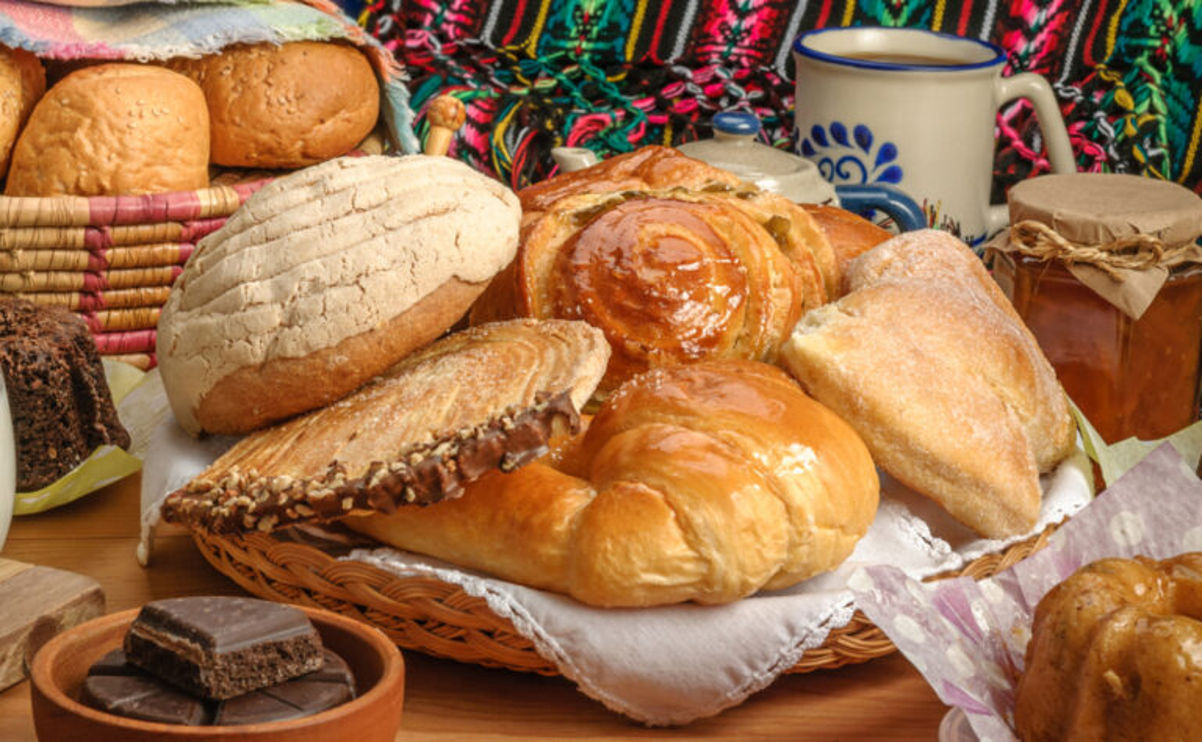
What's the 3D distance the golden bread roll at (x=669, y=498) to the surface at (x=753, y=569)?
That's roughly 33 mm.
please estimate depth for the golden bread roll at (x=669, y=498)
Roughly 646 mm from the viewpoint.
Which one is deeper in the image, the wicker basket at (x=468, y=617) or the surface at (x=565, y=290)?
The surface at (x=565, y=290) is further.
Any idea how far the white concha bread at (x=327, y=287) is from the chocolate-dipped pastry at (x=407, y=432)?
Estimated: 69 mm.
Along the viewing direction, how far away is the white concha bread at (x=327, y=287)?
Its depth is about 707 mm.
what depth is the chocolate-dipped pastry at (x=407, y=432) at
That's 666 mm.
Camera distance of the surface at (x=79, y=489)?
Approximately 794 mm.
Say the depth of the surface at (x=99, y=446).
Close to 814 mm.
